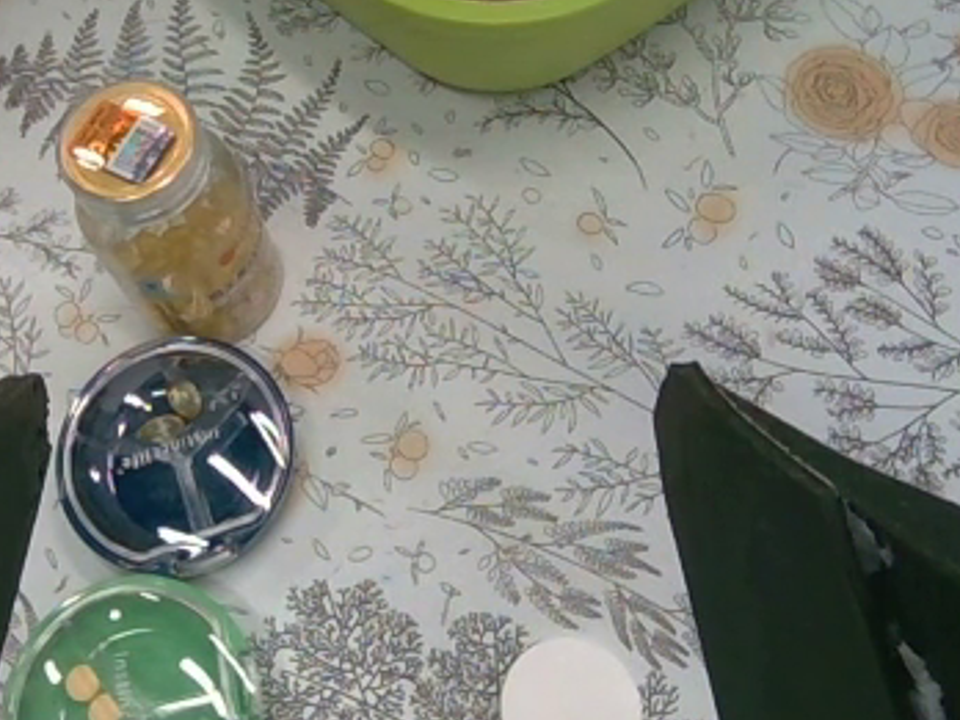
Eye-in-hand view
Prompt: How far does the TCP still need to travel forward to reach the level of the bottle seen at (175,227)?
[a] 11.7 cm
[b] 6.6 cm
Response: [a] 11.7 cm

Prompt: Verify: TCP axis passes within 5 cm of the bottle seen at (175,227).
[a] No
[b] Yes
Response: [a] No

